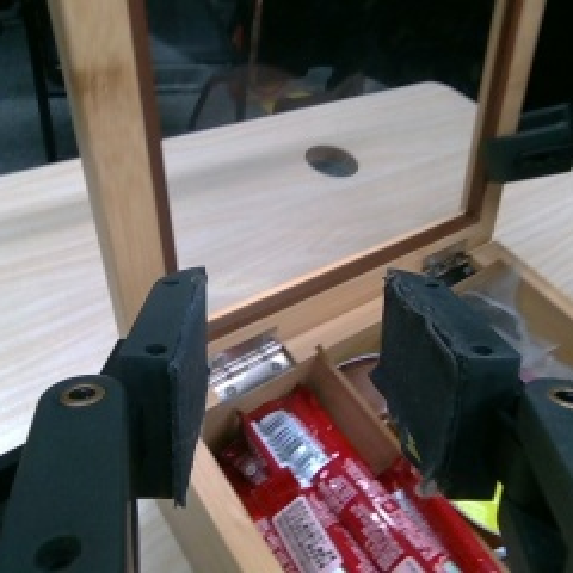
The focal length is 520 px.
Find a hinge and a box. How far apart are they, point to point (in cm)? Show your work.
Hinge: at (254, 361), depth ≈ 22.3 cm
Box: at (318, 311), depth ≈ 24.0 cm
Offset across the image ≈ 3.6 cm
Depth offset = 24.0 − 22.3 = 1.7 cm
Total distance = √(offset across the image² + depth offset²) = √(3.6² + 1.7²) = 4.0 cm
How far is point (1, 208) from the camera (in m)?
0.366
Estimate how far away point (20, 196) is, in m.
0.377
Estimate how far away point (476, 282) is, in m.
0.289
